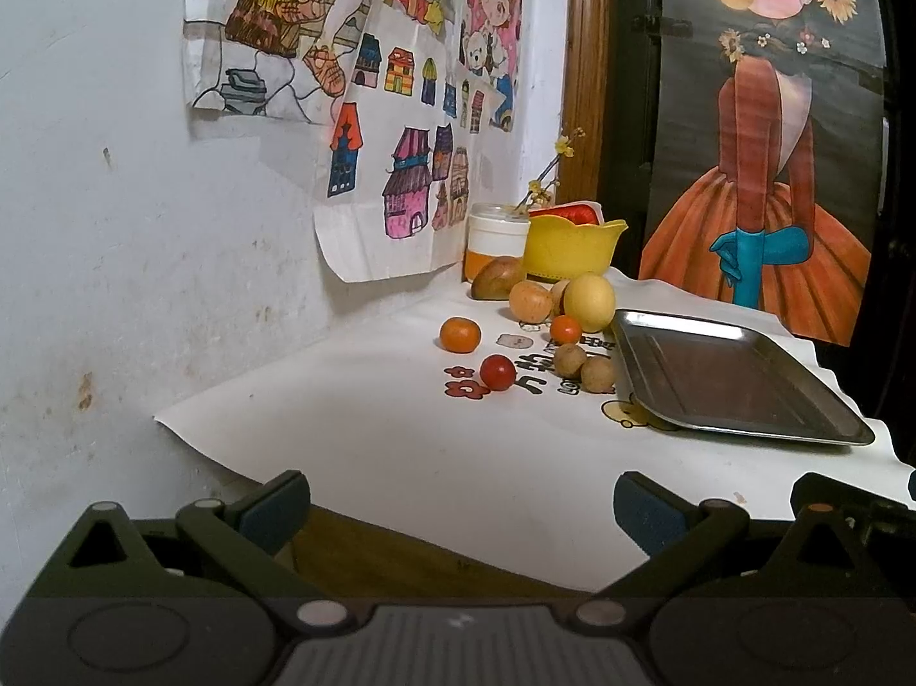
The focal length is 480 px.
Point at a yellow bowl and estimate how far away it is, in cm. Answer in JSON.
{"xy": [562, 249], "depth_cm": 65.8}
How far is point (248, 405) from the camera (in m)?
0.261
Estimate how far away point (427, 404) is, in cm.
29.7
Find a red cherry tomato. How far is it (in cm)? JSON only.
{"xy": [498, 370], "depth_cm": 32.2}
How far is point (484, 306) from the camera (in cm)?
54.7
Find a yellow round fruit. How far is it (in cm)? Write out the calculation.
Pixel: (587, 295)
Opposite edges: (571, 282), (610, 321)
Size in pixels = √((610 − 571)² + (321 − 282)²) = 55 px
Real size ≈ 5.7 cm
Depth = focal length × real size / size in pixels = 480 × 5.7 / 55 = 49.7 cm
